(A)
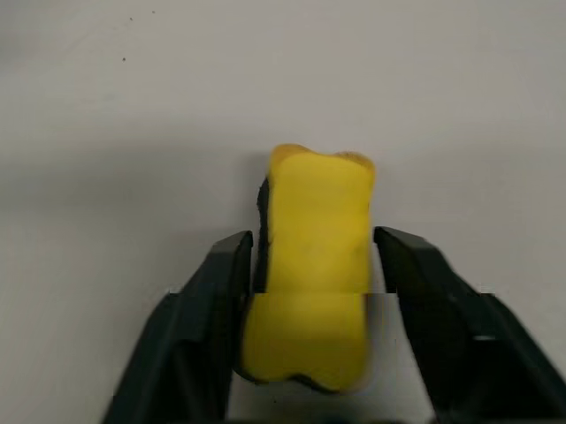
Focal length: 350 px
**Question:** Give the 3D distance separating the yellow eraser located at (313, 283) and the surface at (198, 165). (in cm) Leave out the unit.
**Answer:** 6.4

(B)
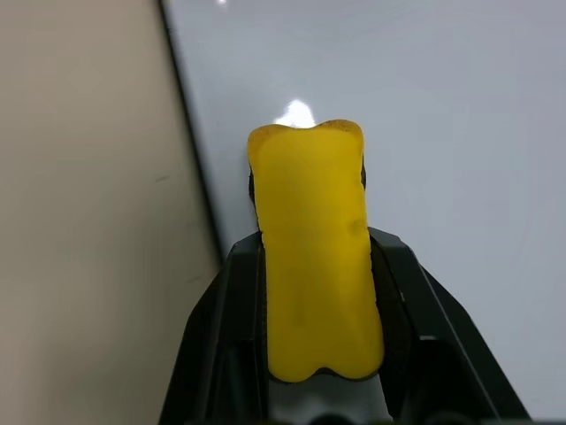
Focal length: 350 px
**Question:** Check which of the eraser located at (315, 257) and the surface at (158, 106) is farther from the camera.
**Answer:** surface at (158, 106)

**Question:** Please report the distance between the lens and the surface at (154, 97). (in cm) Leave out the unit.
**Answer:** 12.4

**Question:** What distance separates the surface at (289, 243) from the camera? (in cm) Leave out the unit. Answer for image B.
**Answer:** 8.3

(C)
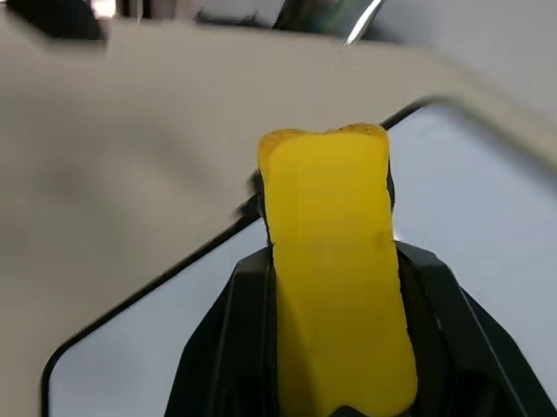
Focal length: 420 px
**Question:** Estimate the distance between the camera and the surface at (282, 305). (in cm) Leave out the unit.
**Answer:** 7.9

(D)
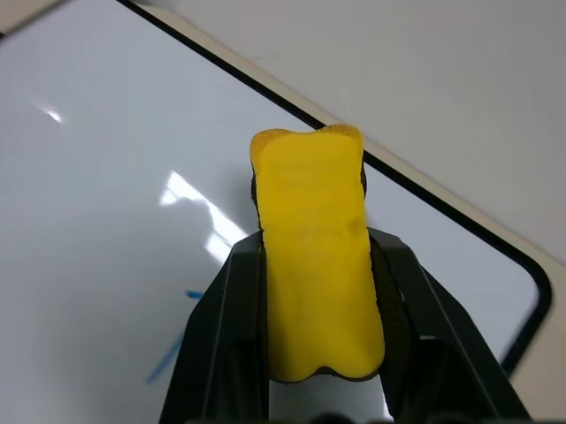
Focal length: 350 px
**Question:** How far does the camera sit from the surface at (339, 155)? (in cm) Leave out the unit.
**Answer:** 9.6

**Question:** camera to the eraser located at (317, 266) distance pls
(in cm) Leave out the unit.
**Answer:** 8.2

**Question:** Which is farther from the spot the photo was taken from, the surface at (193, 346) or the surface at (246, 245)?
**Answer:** surface at (246, 245)

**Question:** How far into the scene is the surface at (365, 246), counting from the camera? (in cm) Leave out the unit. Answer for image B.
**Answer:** 8.3

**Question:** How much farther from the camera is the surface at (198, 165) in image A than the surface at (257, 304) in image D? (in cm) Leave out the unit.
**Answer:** 6.0

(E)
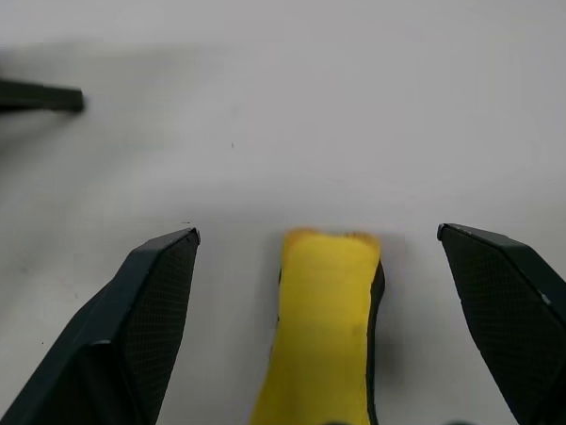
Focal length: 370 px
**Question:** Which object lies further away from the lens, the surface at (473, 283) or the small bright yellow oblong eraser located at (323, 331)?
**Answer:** small bright yellow oblong eraser located at (323, 331)

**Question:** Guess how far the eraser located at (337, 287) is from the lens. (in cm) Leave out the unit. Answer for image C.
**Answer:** 7.9

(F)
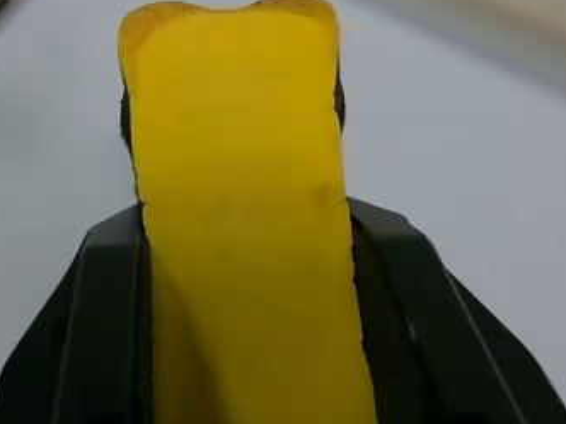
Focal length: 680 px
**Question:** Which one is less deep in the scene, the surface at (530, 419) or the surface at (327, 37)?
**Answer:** surface at (530, 419)

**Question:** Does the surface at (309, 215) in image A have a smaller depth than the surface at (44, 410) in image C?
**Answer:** Yes.

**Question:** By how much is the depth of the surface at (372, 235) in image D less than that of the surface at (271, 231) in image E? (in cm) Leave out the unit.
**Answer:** 6.2

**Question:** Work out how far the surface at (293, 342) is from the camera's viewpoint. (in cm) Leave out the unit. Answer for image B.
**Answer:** 7.6

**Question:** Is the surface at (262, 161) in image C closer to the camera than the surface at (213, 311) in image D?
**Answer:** No.

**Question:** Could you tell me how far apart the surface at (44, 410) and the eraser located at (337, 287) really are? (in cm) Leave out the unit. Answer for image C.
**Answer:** 15.0

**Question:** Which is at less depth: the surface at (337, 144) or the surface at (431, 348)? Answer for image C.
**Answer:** surface at (431, 348)

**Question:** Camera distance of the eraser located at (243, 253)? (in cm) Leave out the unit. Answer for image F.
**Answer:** 8.2

